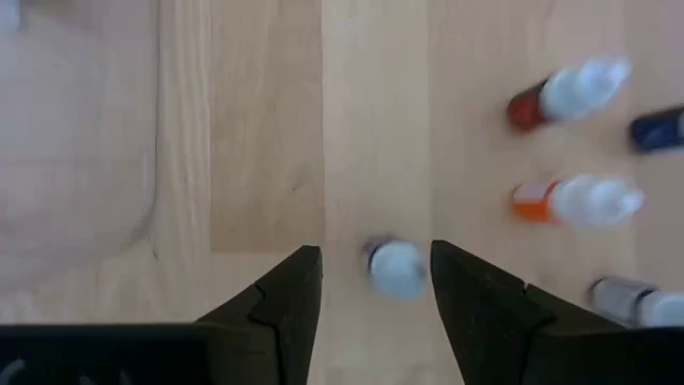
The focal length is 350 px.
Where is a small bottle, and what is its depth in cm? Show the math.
Location: (578, 90)
Edges: (562, 70), (578, 118)
Size in pixels = √((578 − 562)² + (118 − 70)²) = 51 px
Physical size ≈ 1.8 cm
Distance = focal length × physical size ÷ size in pixels = 350 × 1.8 ÷ 51 = 12.4 cm
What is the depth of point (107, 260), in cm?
13.8
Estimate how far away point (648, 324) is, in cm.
12.5
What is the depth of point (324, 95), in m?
0.147
